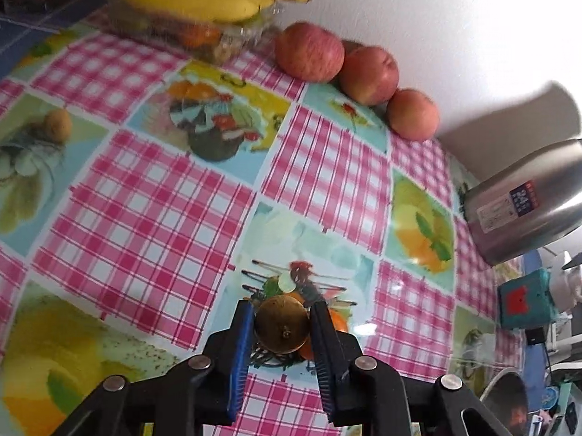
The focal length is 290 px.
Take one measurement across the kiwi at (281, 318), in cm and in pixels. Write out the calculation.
True span ≈ 2.7 cm
Edges: (281, 294), (281, 354)
Apparent span = 354 - 294 = 60 px
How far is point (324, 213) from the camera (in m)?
0.234
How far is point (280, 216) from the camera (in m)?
0.216
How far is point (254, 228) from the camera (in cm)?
20.4
